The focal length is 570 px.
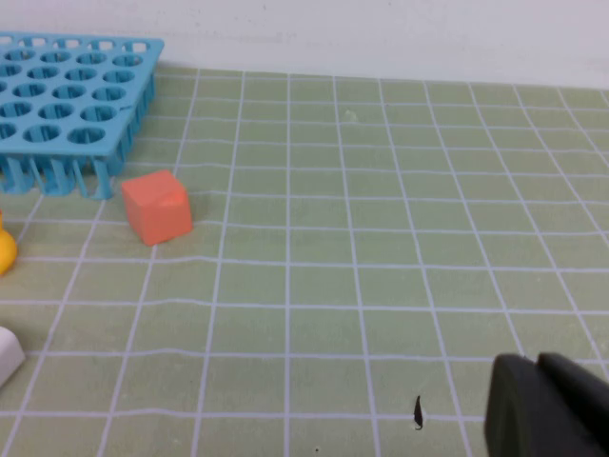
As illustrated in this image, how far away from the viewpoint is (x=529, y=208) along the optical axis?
1.508ft

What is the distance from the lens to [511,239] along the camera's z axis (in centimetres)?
43.1

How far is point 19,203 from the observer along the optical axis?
43.3 centimetres

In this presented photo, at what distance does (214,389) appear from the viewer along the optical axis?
0.322m

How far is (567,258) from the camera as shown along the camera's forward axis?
420 millimetres

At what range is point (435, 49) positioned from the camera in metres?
0.590

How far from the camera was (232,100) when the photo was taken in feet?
1.841

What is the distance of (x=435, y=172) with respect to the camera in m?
0.489

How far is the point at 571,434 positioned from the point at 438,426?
245 mm

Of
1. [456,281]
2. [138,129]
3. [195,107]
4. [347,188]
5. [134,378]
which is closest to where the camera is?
[134,378]

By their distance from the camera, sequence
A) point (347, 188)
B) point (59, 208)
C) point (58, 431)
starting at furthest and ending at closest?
point (347, 188) > point (59, 208) > point (58, 431)

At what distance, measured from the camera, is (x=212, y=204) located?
443mm

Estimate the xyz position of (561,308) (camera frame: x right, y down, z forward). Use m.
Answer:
(0.174, 0.049, 0.382)

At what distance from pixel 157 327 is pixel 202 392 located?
5.6cm

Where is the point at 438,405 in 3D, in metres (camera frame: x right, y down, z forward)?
(0.079, 0.095, 0.322)

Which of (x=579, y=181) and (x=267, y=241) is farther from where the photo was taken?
(x=579, y=181)

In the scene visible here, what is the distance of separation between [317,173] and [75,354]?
237mm

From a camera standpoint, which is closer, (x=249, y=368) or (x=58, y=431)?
(x=58, y=431)

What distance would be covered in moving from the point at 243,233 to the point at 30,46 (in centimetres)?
28.3

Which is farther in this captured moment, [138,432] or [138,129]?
[138,129]

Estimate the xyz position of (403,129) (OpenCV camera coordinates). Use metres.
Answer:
(0.100, -0.098, 0.537)

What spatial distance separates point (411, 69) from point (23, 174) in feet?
1.271

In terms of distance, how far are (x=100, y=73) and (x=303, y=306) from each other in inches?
10.88
